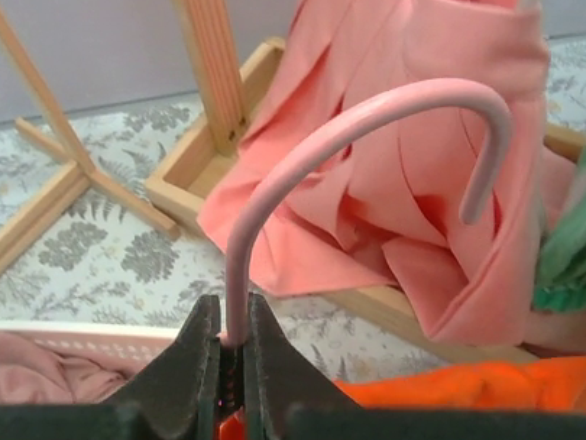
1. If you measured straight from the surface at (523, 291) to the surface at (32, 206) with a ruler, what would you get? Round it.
0.46 m
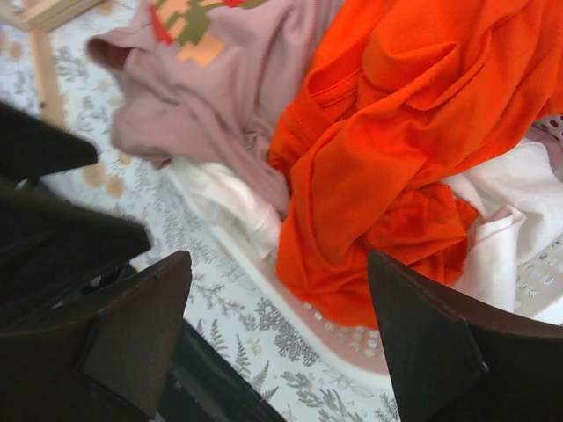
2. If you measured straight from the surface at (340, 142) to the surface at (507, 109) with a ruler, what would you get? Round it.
0.10 m
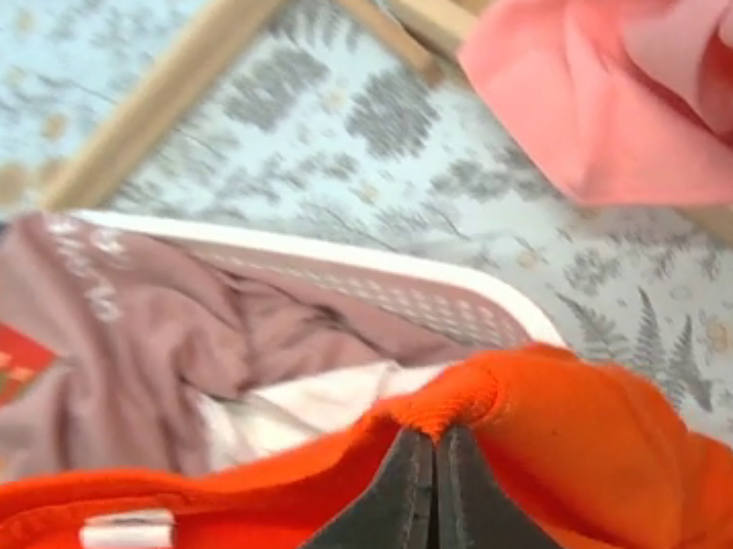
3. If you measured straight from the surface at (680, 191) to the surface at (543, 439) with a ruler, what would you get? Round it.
0.23 m
